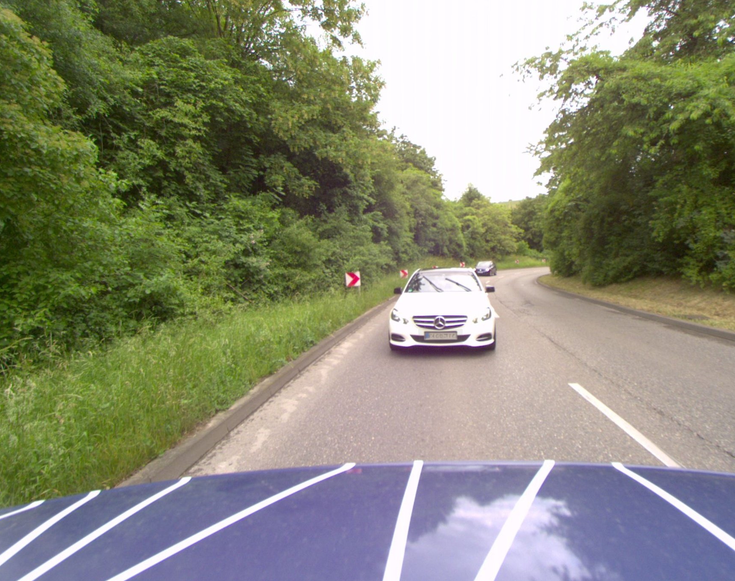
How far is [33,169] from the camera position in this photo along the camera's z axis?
4.28 metres

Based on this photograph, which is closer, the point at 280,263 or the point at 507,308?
the point at 280,263

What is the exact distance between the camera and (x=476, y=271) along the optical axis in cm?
4273

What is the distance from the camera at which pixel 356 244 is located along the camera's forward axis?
50.4 ft

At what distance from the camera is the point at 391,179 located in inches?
935

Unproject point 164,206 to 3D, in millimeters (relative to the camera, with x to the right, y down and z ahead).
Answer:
(-4354, -1879, 9139)

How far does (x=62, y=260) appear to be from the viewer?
5578 mm

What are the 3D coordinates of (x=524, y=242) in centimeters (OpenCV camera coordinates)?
(2764, -825, 6381)

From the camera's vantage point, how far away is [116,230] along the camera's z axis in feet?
17.8

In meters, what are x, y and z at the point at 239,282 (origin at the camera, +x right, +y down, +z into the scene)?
(-3.08, -0.23, 10.24)

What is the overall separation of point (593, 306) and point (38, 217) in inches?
547

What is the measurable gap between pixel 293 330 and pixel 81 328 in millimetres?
2943

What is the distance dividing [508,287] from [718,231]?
47.6ft

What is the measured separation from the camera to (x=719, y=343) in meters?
6.38

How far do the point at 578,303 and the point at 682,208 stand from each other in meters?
4.89

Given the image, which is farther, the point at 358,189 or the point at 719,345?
the point at 358,189

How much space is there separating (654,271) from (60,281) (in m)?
16.7

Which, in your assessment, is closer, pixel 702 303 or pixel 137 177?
pixel 137 177

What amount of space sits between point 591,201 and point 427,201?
65.6 feet

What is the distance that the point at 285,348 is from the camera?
6415 millimetres

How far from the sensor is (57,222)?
5.09 m

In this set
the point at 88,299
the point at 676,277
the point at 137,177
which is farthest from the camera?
the point at 676,277

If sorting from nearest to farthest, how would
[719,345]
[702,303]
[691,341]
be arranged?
[719,345], [691,341], [702,303]
